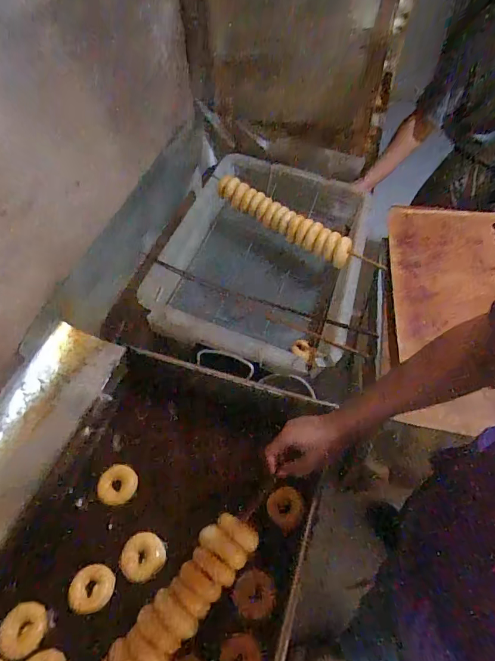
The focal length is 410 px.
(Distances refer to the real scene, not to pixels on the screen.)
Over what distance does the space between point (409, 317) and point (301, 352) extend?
1.002 feet

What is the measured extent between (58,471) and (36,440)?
0.236 ft

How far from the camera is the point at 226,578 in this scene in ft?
2.07

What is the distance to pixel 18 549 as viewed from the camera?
28.28 inches

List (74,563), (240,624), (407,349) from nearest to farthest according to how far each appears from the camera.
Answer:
(240,624) < (74,563) < (407,349)

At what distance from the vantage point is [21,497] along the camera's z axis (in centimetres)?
74.0

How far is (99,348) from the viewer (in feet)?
2.86

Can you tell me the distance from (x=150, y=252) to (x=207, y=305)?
191mm

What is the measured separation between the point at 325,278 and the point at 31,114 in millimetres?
755

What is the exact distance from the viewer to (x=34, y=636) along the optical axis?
684mm

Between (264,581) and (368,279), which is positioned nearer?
(264,581)

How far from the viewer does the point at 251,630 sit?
0.68 m

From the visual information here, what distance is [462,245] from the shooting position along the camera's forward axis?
1.18 m

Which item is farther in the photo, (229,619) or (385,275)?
(385,275)

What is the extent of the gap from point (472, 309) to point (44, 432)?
3.365 ft

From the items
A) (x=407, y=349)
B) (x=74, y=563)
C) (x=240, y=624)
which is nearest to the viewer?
(x=240, y=624)

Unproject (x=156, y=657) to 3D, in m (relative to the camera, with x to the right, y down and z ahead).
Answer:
(-0.128, 0.459, 0.575)

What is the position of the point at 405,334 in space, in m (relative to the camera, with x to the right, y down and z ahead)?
(0.405, 0.009, 1.048)

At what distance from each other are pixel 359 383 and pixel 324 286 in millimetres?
282

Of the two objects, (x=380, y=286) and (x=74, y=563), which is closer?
(x=74, y=563)

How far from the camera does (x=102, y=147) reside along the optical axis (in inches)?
29.46

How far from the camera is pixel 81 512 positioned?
2.561ft

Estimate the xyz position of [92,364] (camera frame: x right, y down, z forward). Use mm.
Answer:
(-325, 71, 859)
